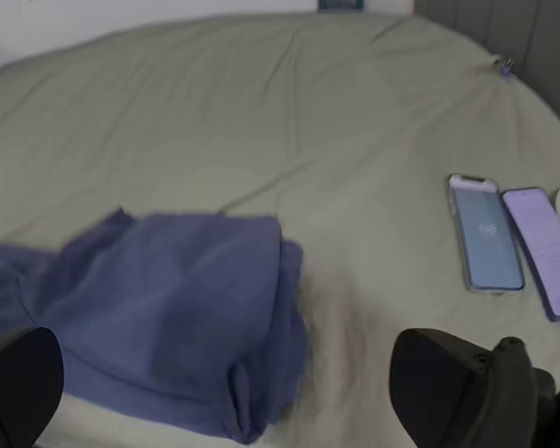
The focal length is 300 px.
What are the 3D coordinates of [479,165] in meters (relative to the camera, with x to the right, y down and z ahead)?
(0.261, -0.066, 0.333)

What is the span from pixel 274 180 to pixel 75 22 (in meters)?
1.26

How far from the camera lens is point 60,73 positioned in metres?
0.60

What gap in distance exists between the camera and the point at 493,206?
29.5cm

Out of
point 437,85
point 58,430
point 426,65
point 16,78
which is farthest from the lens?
point 16,78

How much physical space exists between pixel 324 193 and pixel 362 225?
2.08 inches

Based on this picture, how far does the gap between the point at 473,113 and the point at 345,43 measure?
32.9 centimetres

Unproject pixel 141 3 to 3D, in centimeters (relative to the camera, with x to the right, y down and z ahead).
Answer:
(-50.5, -84.8, 85.2)

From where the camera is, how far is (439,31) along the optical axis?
0.62m

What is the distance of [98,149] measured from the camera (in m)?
0.36

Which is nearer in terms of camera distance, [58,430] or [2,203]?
[58,430]

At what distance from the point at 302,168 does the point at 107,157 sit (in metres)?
0.26

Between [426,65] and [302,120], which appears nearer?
[302,120]

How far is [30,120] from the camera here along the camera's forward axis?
1.419ft

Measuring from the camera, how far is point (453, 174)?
0.33 m

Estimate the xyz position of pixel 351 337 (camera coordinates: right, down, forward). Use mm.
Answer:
(57, 89, 224)

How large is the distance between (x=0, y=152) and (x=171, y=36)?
56.0 cm

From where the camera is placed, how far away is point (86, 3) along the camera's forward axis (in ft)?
2.63

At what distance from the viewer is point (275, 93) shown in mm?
435

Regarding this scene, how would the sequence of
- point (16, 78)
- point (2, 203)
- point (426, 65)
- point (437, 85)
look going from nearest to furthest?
1. point (2, 203)
2. point (437, 85)
3. point (426, 65)
4. point (16, 78)

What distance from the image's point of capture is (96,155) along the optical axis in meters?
0.35

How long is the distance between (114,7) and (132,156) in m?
1.01

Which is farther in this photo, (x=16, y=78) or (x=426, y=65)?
(x=16, y=78)
